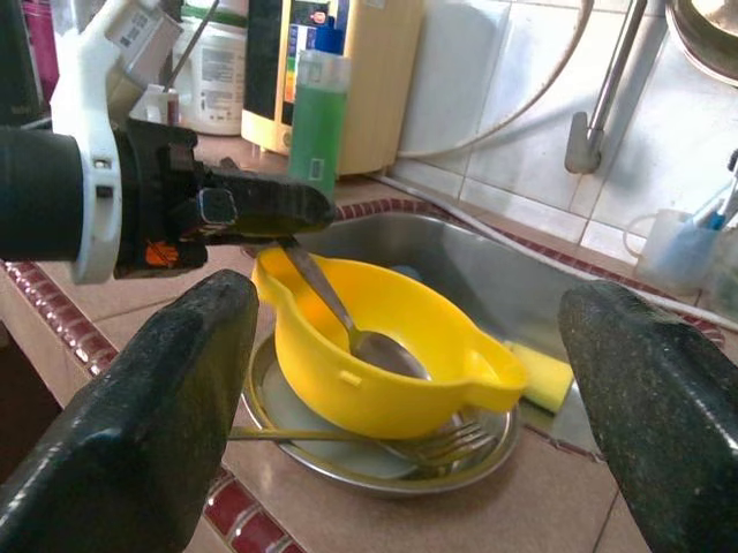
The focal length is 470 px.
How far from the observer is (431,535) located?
0.672 ft

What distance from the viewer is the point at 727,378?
6.2cm

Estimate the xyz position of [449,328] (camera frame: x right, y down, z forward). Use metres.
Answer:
(0.046, 0.034, 0.273)

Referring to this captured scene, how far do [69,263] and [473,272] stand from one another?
21.19 inches

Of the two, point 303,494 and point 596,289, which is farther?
point 303,494

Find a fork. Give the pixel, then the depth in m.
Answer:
(382, 439), 0.214 m

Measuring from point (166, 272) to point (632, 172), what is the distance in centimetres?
58.0

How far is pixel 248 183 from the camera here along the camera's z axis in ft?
0.641

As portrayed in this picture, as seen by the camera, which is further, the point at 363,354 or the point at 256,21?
the point at 256,21

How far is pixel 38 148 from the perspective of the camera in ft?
0.485

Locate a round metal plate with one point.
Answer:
[288, 421]

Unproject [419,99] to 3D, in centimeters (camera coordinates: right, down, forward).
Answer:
(7.7, -27.2, 73.6)

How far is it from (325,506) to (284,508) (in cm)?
1.9

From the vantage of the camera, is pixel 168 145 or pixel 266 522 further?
pixel 266 522

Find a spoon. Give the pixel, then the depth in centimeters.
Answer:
(346,318), 26.4 centimeters

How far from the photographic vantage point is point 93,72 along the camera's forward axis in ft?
0.538

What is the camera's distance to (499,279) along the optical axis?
619 millimetres

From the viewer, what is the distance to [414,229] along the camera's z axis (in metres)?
0.664

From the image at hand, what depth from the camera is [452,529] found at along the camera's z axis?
0.210 meters

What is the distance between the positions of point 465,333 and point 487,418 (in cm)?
4.8
